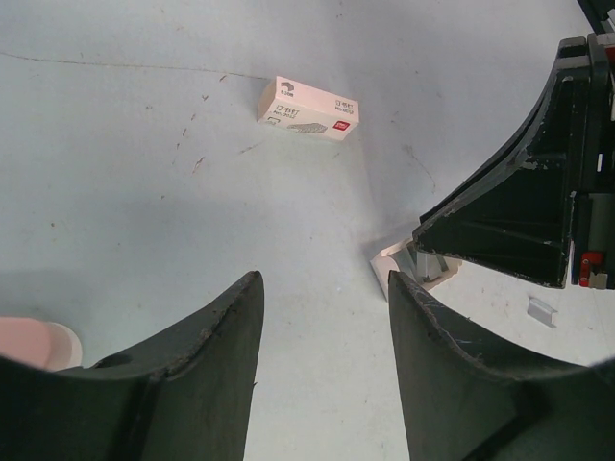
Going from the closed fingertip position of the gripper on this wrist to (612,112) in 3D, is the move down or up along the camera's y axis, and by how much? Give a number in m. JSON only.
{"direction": "up", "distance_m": 0.058}

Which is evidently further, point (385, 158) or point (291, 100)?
point (385, 158)

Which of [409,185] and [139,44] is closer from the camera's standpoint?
[139,44]

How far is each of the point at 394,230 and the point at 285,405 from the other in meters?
0.129

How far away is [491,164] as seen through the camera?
0.686 feet

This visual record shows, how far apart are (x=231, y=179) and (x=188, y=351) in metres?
0.163

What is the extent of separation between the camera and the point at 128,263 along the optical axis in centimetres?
19.9

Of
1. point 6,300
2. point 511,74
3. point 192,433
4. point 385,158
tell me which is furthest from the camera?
point 511,74

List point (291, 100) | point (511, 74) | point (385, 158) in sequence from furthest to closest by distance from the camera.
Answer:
1. point (511, 74)
2. point (385, 158)
3. point (291, 100)

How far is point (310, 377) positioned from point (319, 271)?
0.059 metres

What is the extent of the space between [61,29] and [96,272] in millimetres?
129

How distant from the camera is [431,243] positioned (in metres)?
0.229

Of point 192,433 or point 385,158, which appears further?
point 385,158

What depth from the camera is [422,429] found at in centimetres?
9.3

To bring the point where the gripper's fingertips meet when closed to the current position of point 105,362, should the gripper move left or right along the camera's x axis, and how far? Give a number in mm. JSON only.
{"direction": "left", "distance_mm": 43}

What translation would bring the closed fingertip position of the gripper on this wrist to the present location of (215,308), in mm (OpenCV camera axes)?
(-30, 2, -41)

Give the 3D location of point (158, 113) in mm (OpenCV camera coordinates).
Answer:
(-80, -63, 227)

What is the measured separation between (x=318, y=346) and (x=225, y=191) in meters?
0.099

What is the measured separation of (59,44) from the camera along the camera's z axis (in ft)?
0.708

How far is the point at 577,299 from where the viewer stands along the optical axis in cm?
33.3

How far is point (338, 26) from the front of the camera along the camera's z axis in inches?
12.05

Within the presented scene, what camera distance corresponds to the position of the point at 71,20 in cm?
22.2

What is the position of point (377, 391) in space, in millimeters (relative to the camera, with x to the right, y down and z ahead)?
(40, 92, 233)

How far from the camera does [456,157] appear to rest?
320 millimetres

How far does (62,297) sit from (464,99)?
0.321 meters

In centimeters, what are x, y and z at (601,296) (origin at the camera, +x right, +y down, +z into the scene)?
(25.9, 5.8, 34.7)

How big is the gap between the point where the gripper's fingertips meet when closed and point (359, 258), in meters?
0.108
